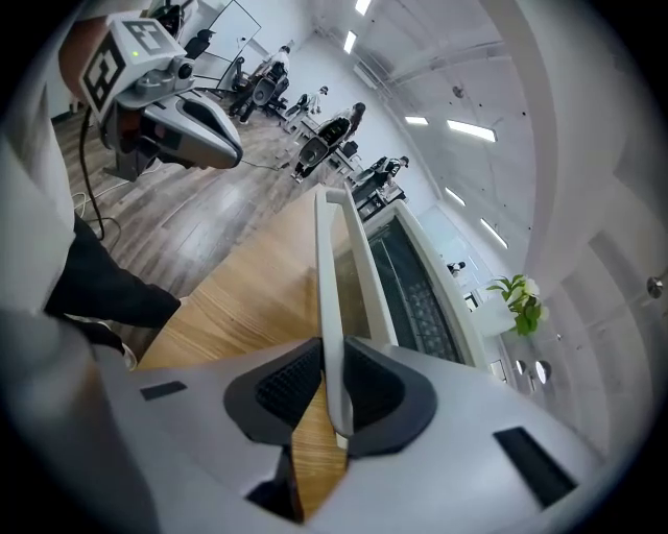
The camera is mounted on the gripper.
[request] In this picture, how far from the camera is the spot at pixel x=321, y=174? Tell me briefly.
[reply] Maybe 3.550 m.
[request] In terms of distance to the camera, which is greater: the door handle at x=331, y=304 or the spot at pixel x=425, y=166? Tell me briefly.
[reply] The spot at pixel x=425, y=166, by depth.
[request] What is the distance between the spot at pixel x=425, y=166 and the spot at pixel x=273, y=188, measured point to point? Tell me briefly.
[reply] ~5.794 m
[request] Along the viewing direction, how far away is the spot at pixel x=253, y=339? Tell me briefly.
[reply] 0.222 m.
